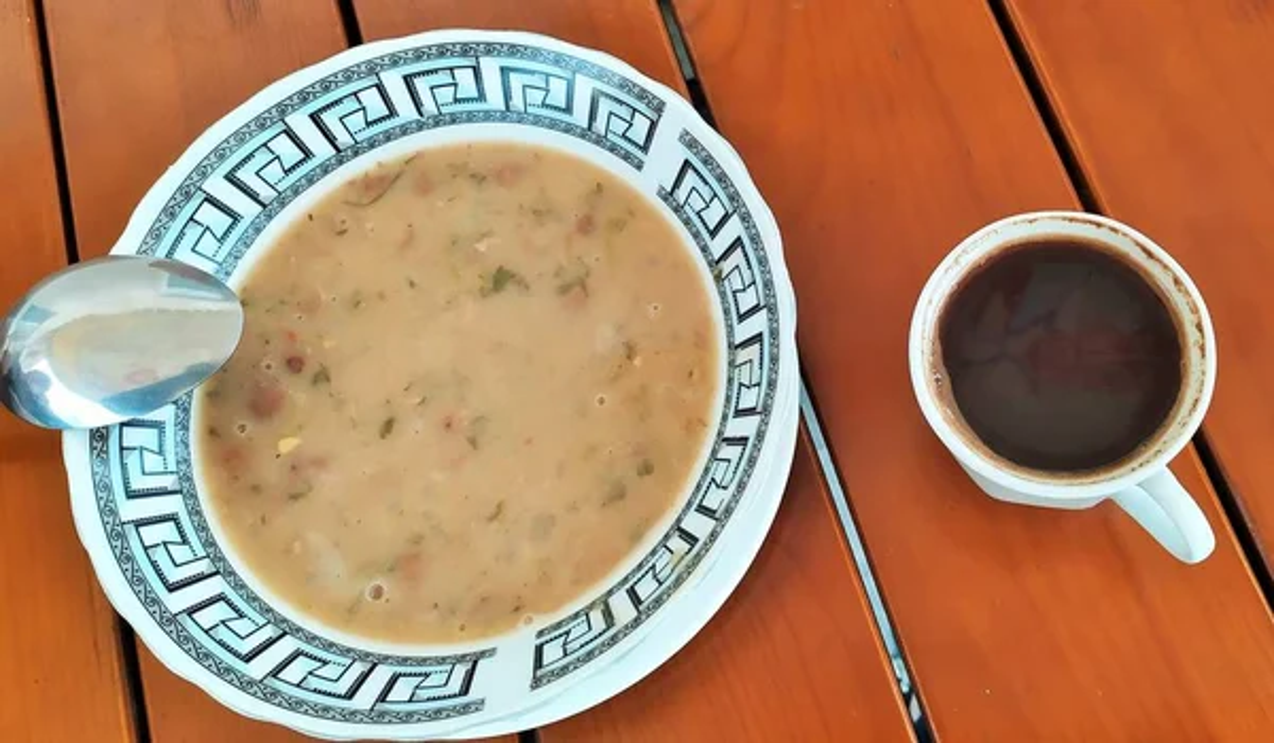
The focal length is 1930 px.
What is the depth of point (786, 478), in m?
0.539
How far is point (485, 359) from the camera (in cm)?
56.4
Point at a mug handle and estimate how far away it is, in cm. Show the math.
Location: (1168, 516)
Edge pixels: (1137, 485), (1211, 553)
Span in pixels = sqrt((1211 - 1137)**2 + (553 - 485)**2) = 100 px
True span ~ 2.6 cm
Depth = focal length * true span / span in pixels = 1930 * 2.6 / 100 = 50.2 cm
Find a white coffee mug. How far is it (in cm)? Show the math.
Location: (1130, 472)
Edge pixels: (973, 234), (1202, 557)
Span in pixels = sqrt((1202 - 973)**2 + (557 - 234)**2) = 396 px
True span ~ 10.5 cm
Depth = focal length * true span / span in pixels = 1930 * 10.5 / 396 = 51.2 cm
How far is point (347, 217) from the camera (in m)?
0.582
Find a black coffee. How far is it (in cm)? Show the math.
Location: (1060, 355)
Edge pixels: (952, 298), (1166, 415)
Span in pixels = sqrt((1166 - 952)**2 + (415 - 298)**2) = 244 px
True span ~ 6.7 cm
Depth = focal length * true span / span in pixels = 1930 * 6.7 / 244 = 53.0 cm
